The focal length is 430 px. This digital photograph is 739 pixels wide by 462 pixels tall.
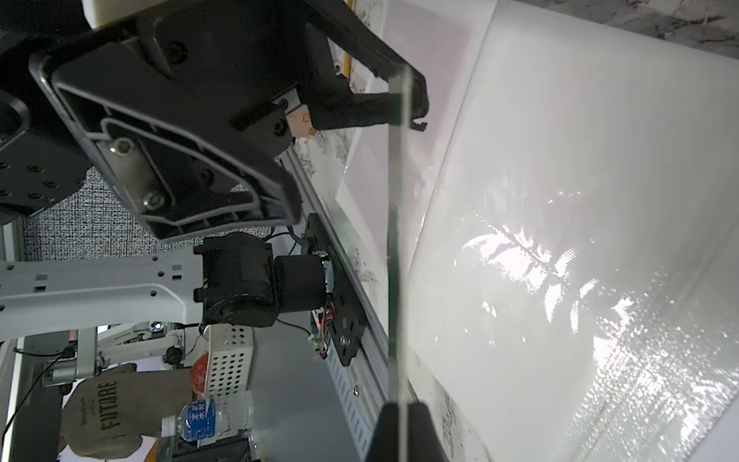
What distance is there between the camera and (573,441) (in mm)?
224

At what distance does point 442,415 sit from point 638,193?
0.224m

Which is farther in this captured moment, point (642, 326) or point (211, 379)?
point (211, 379)

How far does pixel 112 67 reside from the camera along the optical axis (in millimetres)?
132

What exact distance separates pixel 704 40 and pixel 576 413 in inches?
7.00

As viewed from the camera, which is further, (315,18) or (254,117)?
(254,117)

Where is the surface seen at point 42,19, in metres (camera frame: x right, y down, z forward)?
(-0.129, -0.079, 0.176)

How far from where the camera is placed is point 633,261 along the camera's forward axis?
19.0 cm

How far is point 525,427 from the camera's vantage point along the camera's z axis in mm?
255

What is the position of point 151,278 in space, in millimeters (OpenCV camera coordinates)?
(-207, 40, 438)

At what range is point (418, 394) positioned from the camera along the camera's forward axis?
0.374 m

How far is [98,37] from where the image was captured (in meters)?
0.138

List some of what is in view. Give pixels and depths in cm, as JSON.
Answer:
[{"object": "open white photo album", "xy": [672, 248], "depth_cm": 17.4}]

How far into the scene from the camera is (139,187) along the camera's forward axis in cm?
15.0

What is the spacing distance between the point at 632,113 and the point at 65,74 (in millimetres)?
222

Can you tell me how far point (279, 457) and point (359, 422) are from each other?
1.136ft

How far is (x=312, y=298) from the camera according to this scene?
51.8cm
